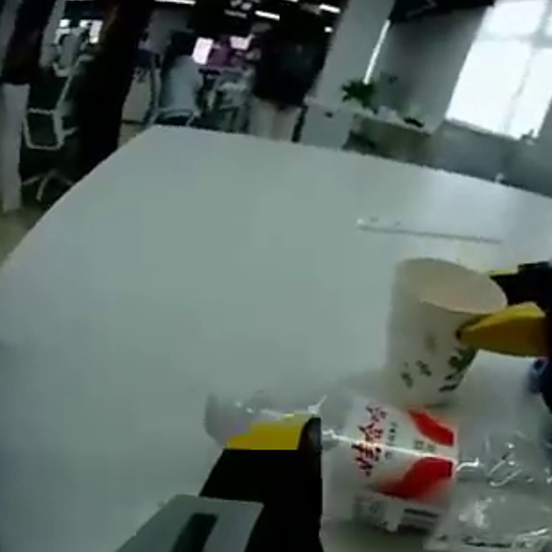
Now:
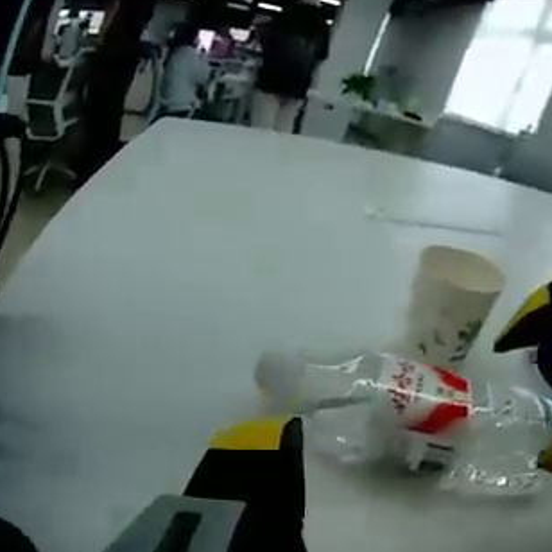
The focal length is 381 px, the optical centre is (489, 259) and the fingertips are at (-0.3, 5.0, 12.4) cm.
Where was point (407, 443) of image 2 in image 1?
[381, 505]
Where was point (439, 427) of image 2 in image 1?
[418, 491]
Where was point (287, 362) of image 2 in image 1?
[234, 407]
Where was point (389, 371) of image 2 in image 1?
[356, 421]
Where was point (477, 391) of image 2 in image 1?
[465, 441]
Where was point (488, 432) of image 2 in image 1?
[480, 489]
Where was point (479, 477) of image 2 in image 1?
[473, 535]
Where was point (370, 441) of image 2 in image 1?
[334, 502]
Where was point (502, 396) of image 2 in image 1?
[498, 446]
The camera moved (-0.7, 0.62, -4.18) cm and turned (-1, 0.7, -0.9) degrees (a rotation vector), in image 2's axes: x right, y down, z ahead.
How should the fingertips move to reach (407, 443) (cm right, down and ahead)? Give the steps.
In image 1: (381, 505)
Lens distortion: too large to triangulate
Depth: about 16.7 cm
Right of the camera: about -4.0 cm
Down from the camera: about 8.9 cm
Offset = (right, down, depth) - fingertips = (-4.0, 8.9, 16.7) - (-0.3, 5.0, 12.4) = (-3.7, 3.9, 4.3) cm
If I closed now, would that point be between the fingertips? no
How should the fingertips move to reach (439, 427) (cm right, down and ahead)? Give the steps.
In image 1: (418, 491)
Lens distortion: too large to triangulate
Depth: about 17.1 cm
Right of the camera: about -2.4 cm
Down from the camera: about 8.1 cm
Offset = (right, down, depth) - fingertips = (-2.4, 8.1, 17.1) - (-0.3, 5.0, 12.4) = (-2.1, 3.1, 4.7) cm
If I closed now, would that point be between the fingertips? no
